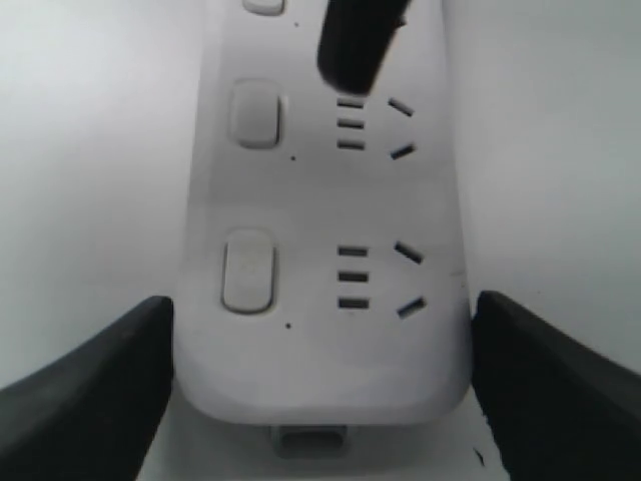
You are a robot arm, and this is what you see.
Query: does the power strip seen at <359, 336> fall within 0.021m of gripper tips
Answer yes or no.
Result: Yes
